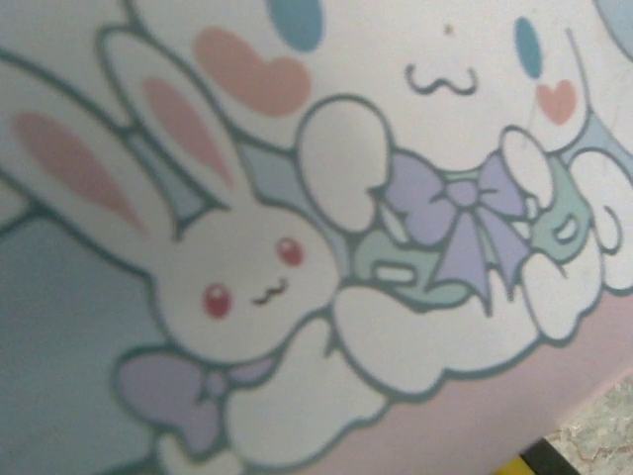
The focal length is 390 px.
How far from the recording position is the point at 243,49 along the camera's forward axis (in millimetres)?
34

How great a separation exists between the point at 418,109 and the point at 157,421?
0.038 m

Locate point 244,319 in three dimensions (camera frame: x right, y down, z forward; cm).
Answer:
(-0.7, 0.7, 3.3)

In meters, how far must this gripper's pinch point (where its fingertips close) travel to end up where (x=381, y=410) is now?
0.058

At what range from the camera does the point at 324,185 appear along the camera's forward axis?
0.037 metres

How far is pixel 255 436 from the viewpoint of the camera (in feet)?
0.109

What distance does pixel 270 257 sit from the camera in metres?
0.035

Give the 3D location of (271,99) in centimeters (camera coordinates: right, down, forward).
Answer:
(-0.5, -1.3, 3.5)

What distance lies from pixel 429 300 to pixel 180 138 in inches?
1.13

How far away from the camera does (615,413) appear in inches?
7.33

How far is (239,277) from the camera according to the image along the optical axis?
0.109 feet

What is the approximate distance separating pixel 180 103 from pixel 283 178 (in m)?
0.011

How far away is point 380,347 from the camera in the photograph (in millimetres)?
38

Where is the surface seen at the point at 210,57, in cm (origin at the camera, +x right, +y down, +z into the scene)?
(-1.0, -1.5, 3.3)

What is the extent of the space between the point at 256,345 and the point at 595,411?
209mm

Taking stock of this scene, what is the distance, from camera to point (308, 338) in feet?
0.116

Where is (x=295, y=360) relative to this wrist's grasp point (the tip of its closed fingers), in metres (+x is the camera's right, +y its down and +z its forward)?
(-0.004, -0.024, -0.058)

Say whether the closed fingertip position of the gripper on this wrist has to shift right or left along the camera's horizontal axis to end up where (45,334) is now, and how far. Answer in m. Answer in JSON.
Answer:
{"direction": "left", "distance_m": 0.021}

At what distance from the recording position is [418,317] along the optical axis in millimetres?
40

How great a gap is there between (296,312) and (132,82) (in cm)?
2.3
